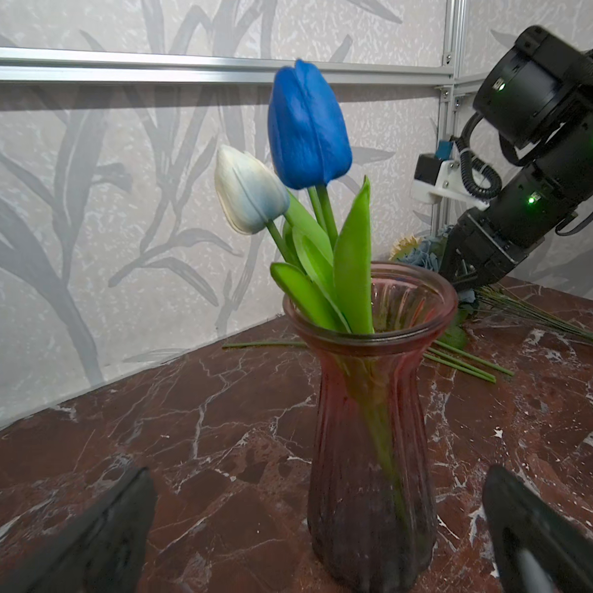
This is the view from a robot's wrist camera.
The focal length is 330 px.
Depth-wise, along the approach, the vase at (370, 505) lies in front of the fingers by 0.07 metres.
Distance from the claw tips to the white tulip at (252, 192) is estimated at 0.13 metres.
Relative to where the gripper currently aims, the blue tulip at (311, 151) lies 0.00 metres to the left and 0.08 metres up.
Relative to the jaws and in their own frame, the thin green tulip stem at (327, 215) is 0.00 metres to the right, 0.05 metres up and 0.08 metres forward.
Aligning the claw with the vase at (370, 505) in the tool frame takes 0.03 metres to the right and 0.12 metres down.
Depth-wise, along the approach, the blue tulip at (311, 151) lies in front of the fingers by 0.06 metres.
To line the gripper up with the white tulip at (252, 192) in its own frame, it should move 0.03 metres to the left and 0.06 metres up.
